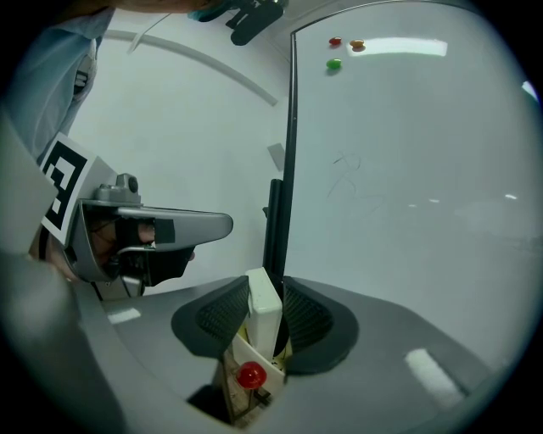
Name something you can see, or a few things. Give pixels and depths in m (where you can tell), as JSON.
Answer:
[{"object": "red magnet", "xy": [249, 375]}, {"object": "eraser", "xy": [263, 308], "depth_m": 0.092}]

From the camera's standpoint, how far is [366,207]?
0.413 feet

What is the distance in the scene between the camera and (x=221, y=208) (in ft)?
2.540

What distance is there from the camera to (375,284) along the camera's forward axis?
0.367 feet

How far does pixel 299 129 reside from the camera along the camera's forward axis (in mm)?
185

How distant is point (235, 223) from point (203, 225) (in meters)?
0.755

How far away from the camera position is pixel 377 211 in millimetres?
117

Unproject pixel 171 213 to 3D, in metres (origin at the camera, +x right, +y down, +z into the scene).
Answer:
(-0.082, -0.002, 0.091)

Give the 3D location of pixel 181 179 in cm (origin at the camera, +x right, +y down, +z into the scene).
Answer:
(-48.4, -19.5, 59.9)

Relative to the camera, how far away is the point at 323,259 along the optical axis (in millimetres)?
156

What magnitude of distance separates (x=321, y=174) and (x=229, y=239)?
77.1 cm

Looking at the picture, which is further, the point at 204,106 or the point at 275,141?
the point at 275,141

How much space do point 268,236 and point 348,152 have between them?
16.8 centimetres

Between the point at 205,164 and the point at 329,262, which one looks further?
the point at 205,164

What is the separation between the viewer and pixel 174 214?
0.092m

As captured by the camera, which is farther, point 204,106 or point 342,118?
point 204,106

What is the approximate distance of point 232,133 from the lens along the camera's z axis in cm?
77.7

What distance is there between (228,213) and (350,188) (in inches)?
30.03
